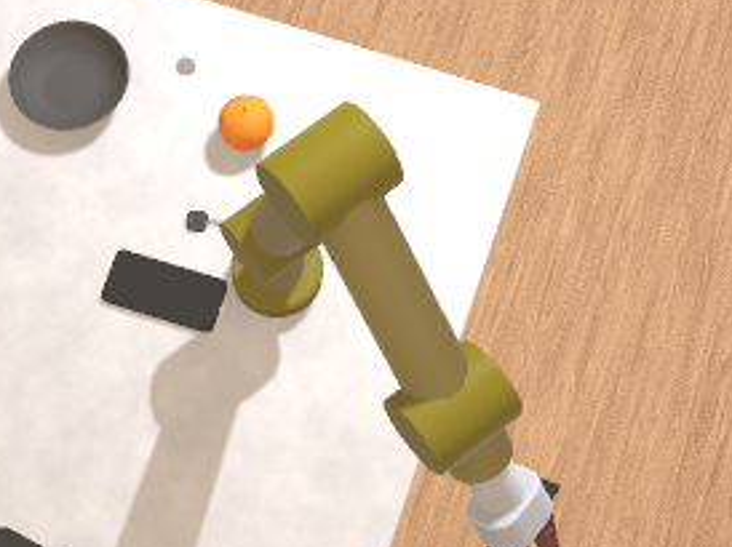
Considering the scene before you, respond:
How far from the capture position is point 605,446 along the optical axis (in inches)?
88.01

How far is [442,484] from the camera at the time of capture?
2.196m

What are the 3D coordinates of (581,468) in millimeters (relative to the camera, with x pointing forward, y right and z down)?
(2220, 385, 352)

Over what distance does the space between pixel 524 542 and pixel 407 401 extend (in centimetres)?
21.2

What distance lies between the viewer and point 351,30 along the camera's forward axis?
247.8cm

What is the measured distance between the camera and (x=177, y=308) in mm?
1428

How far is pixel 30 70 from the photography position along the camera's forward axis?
4.961ft

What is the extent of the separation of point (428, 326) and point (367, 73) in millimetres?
603

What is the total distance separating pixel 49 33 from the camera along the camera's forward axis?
1515 millimetres

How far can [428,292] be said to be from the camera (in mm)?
1033

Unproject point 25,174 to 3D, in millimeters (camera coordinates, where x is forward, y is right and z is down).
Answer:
(1481, -427, -125)

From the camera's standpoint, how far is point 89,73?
5.004ft

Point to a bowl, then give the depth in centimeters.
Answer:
[68,76], 152.2 centimeters

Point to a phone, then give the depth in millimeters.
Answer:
(164, 292), 1434 millimeters
